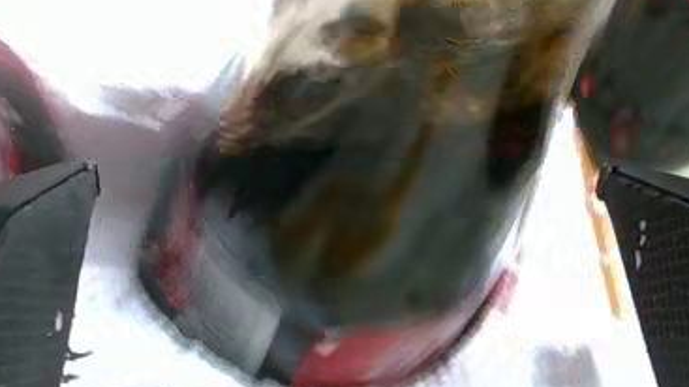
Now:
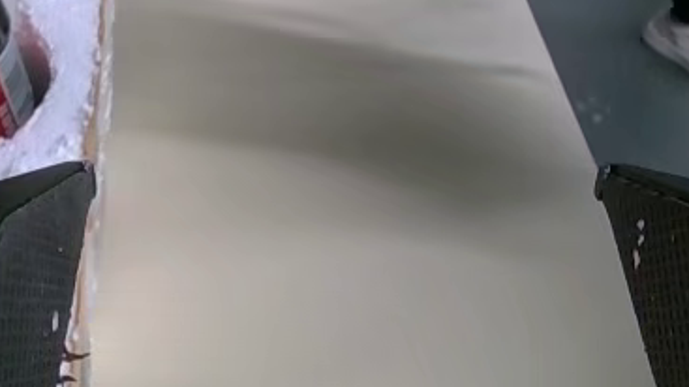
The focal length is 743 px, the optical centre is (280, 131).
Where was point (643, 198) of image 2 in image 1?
on the gripper
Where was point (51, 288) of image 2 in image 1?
on the gripper
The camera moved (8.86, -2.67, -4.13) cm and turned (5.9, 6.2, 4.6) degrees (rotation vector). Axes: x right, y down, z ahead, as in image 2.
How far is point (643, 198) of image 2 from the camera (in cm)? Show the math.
Match in image 1: it moves with the camera, so can't triangulate
Estimated depth ~ 8.9 cm
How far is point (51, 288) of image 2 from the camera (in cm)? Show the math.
Match in image 1: it moves with the camera, so can't triangulate
Estimated depth ~ 8.6 cm
